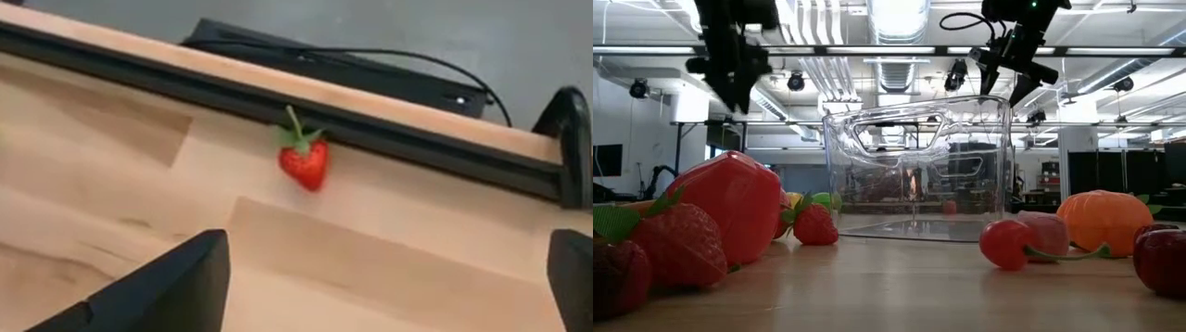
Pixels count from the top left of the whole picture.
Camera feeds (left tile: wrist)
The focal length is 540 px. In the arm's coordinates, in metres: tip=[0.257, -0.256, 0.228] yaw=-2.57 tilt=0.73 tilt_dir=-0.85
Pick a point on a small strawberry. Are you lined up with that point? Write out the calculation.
Small strawberry: pixel (306, 161)
Going straight down, the gripper lands at: (422, 329)
Offset right in the image ≈ -0.068 m
Offset up in the image ≈ 0.100 m
Image right, in the arm's axes = (cos(yaw), sin(yaw)) = (cos(-2.57), sin(-2.57)) = (-0.841, -0.541)
Image up, in the arm's axes = (-sin(yaw), cos(yaw)) = (0.541, -0.841)
Move = offset right × image right + offset up × image up = -0.068 × (-0.841, -0.541) + 0.100 × (0.541, -0.841) = (0.111, -0.047) m
Target = tip + move = (0.257, -0.256) + (0.111, -0.047) = (0.368, -0.303) m
Distance to move = √(0.111² + (-0.047)²) = 0.121 m
Lined up (within 0.02 m)? 0.121 ≥ 0.02, so no
